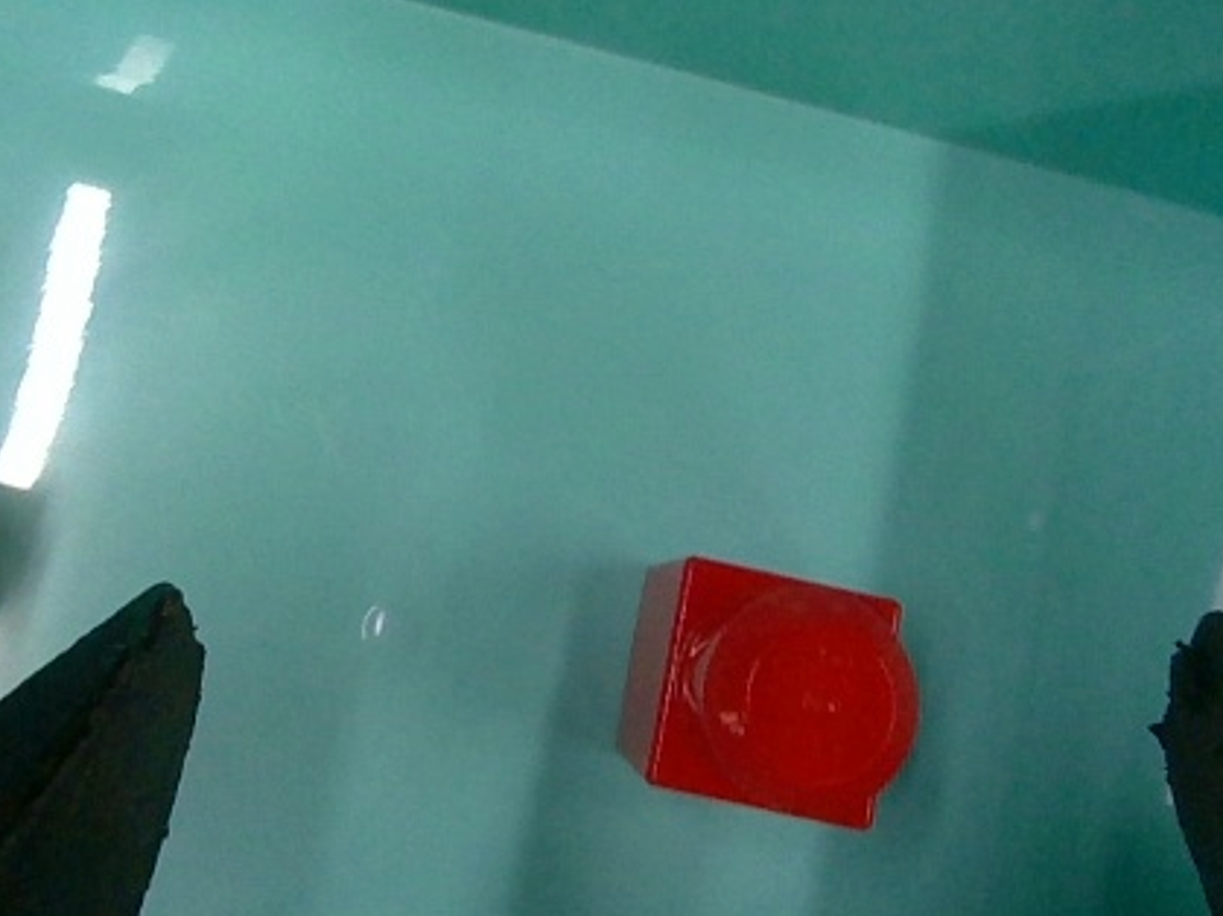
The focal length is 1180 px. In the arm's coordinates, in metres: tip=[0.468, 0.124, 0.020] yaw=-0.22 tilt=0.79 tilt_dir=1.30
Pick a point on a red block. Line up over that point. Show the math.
Red block: pixel (772, 689)
Spot straight below the gripper: (588, 675)
Gap right in the image: about 0.017 m
Gap up in the image: about -0.002 m
Image right, in the arm's axes = (cos(yaw), sin(yaw)) = (cos(-0.22), sin(-0.22)) = (0.976, -0.218)
Image up, in the arm's axes = (-sin(yaw), cos(yaw)) = (0.218, 0.976)
Move = gap right * image right + gap up * image up = 0.017 * (0.976, -0.218) + (-0.002) * (0.218, 0.976) = (0.016, -0.006) m
New position = tip + move = (0.468, 0.124) + (0.016, -0.006) = (0.484, 0.118) m
Length of the move = sqrt(0.016^2 + (-0.006)^2) = 0.017 m
Lined up before the move (within 0.02 m)? 0.017 < 0.02, so yes
